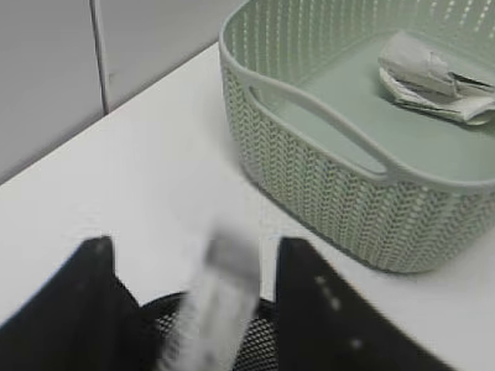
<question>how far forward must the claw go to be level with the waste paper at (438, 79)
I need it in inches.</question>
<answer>Approx. 9.4 in.</answer>
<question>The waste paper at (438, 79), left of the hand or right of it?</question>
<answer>The waste paper at (438, 79)? right.</answer>
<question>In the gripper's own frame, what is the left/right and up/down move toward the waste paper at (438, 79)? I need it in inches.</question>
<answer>Move 5.7 in to the right and 1.2 in down.</answer>
